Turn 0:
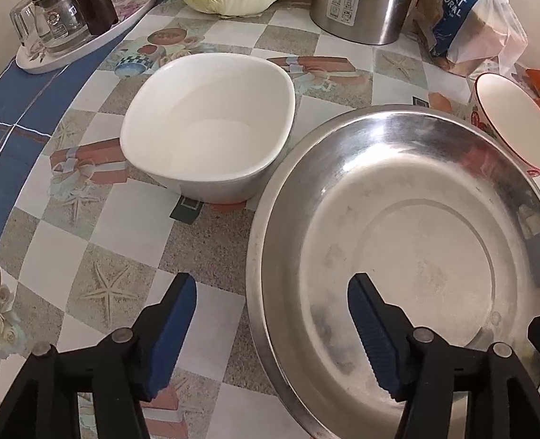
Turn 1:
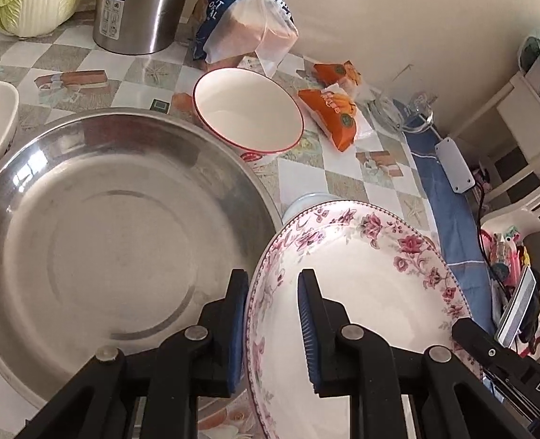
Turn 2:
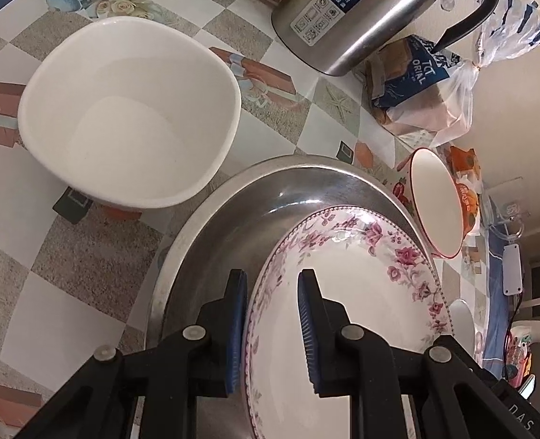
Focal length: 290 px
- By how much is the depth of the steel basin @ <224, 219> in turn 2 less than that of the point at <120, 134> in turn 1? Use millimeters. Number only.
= 69
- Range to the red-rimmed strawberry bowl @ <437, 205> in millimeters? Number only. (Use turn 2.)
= 273
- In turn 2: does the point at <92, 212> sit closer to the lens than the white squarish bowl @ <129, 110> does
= yep
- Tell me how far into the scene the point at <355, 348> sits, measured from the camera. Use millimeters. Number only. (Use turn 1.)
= 72
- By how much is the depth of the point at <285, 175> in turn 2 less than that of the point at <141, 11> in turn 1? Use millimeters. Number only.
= 93
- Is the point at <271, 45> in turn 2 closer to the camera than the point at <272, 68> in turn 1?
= yep
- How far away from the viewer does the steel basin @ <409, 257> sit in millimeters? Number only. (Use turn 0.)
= 171
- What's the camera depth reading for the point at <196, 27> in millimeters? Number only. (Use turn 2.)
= 224
